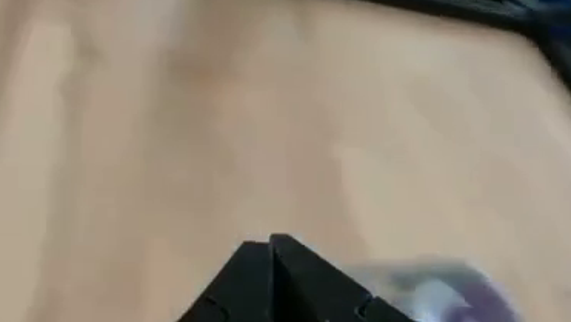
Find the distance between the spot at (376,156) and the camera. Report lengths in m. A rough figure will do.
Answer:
Around 0.39 m
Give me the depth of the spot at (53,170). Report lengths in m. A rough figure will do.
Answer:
Around 0.28 m
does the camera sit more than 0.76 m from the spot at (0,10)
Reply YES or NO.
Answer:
NO
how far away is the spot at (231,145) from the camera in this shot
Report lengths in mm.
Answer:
Around 347 mm
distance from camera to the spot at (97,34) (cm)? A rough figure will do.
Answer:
Around 37 cm
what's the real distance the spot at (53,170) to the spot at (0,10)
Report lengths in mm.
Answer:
Around 156 mm
